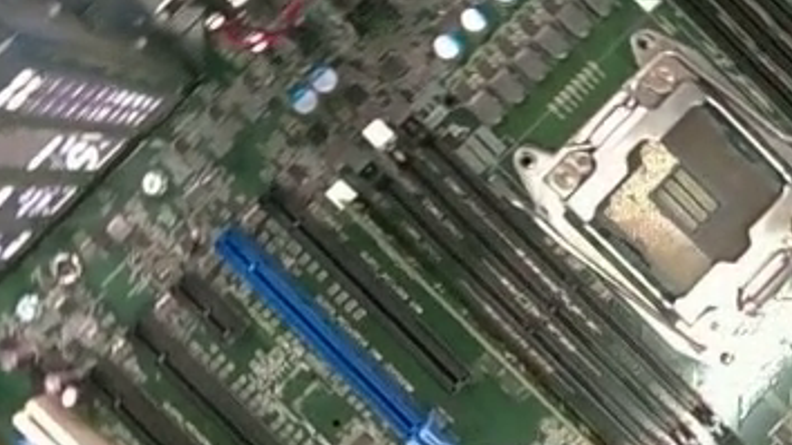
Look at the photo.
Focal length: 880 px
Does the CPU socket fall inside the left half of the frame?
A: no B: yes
A
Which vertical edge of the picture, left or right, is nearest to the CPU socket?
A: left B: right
B
